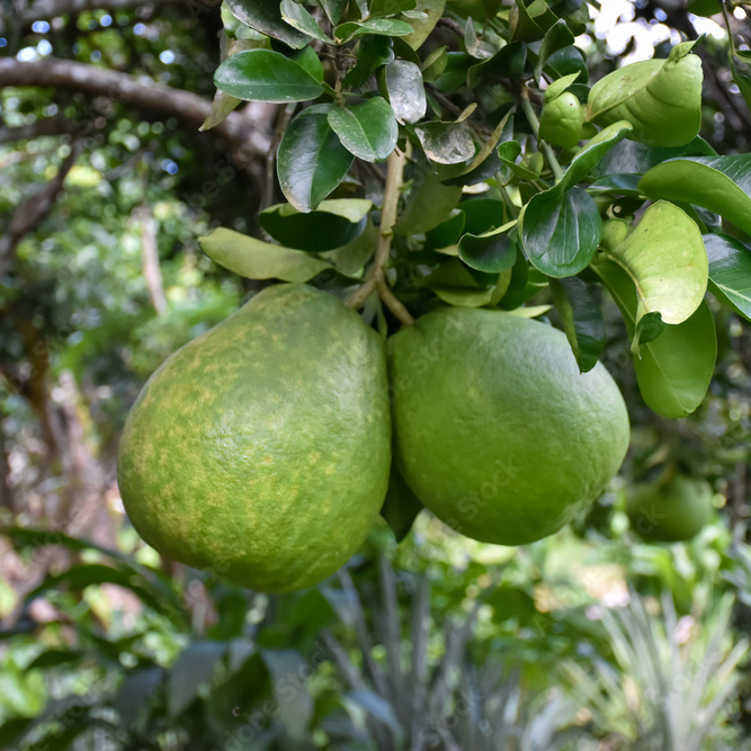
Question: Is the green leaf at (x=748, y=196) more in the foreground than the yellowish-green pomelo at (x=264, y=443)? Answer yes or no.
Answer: Yes.

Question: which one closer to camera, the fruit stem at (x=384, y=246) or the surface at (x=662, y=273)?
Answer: The surface at (x=662, y=273).

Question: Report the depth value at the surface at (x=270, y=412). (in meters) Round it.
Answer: 0.56 meters.

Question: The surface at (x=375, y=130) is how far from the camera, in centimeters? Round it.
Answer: 49 centimeters.

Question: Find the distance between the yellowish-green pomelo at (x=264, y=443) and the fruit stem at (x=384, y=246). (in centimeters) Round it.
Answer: 15 centimeters.

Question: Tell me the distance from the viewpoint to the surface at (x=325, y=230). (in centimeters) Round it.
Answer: 62 centimeters.

